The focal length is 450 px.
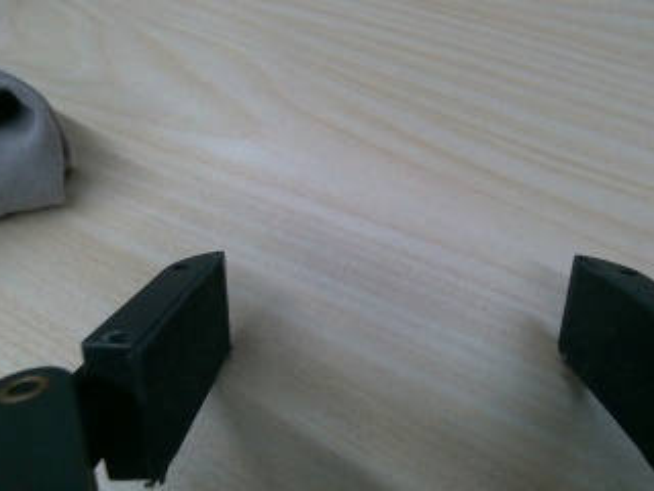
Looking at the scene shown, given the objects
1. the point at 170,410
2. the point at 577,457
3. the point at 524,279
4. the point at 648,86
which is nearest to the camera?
the point at 170,410

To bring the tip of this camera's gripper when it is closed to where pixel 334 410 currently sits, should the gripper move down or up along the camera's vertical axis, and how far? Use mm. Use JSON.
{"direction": "down", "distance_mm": 29}

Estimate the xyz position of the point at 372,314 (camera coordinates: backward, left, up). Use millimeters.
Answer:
(-107, -11, -17)

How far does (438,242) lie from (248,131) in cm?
6.7

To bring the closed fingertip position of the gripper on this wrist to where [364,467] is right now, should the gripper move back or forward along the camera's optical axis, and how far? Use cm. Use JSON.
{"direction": "back", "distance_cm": 2.1}

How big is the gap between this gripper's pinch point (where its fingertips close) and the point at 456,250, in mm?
20

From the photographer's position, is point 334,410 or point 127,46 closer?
point 334,410

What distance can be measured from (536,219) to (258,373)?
0.08 m

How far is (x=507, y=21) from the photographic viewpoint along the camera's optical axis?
159mm

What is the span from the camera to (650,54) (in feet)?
0.48

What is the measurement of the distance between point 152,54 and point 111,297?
91 millimetres

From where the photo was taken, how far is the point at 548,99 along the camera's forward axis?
13.9 cm

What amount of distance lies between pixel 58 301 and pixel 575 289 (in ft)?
0.39

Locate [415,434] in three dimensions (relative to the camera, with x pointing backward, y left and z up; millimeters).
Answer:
(-94, -19, -40)

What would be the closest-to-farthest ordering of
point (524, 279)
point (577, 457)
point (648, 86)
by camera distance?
1. point (577, 457)
2. point (524, 279)
3. point (648, 86)

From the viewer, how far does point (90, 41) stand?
0.16m

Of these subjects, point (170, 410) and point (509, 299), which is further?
point (509, 299)

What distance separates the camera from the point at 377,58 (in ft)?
0.50

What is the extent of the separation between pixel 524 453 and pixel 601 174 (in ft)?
0.27

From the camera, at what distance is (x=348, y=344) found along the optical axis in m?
0.10

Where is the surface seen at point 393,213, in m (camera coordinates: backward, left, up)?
(-0.121, -0.018, 0.009)

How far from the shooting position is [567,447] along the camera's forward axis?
3.57 inches

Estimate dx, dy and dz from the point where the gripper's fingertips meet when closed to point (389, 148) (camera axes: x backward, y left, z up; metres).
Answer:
(-0.020, -0.004, 0.036)

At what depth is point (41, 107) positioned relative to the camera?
10.8 centimetres

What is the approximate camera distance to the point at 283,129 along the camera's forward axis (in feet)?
0.45

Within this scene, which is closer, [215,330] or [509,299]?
[215,330]
